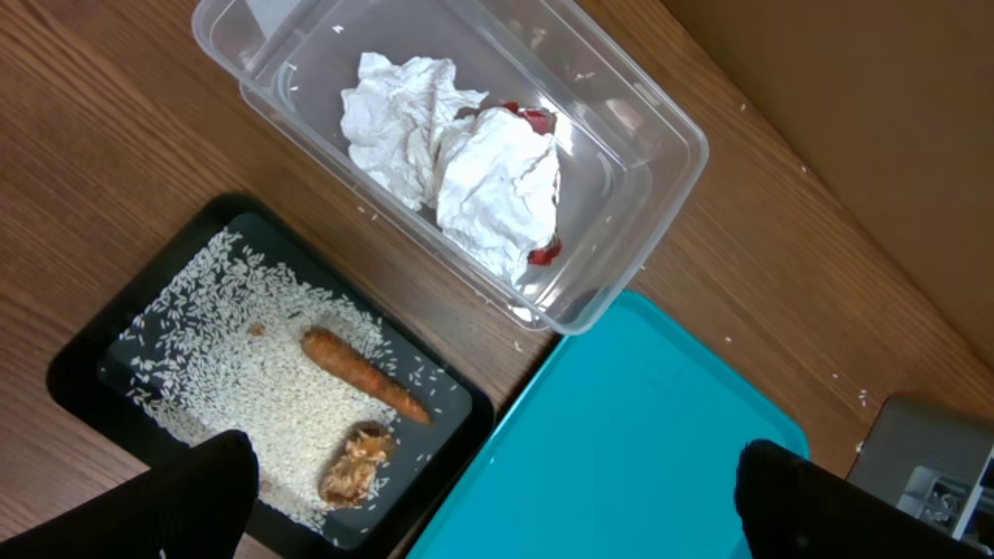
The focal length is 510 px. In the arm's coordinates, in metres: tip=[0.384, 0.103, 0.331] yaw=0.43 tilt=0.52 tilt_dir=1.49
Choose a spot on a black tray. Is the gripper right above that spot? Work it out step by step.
Black tray: pixel (93, 365)
Spot straight below the gripper: (387, 318)
Gap right in the picture ≈ -0.210 m
Gap up in the picture ≈ -0.033 m
Picture right, in the arm's axes = (cos(yaw), sin(yaw)) = (cos(0.43), sin(0.43)) = (0.909, 0.417)
Picture up, in the arm's axes = (-sin(yaw), cos(yaw)) = (-0.417, 0.909)
Move = gap right · picture right + gap up · picture up = -0.210 · (0.909, 0.417) + (-0.033) · (-0.417, 0.909) = (-0.177, -0.118) m
Goal = tip + move = (0.384, 0.103) + (-0.177, -0.118) = (0.207, -0.015) m
Length of the move = √((-0.177)² + (-0.118)²) = 0.213 m
Lined up (within 0.02 m)? 0.213 ≥ 0.02, so no
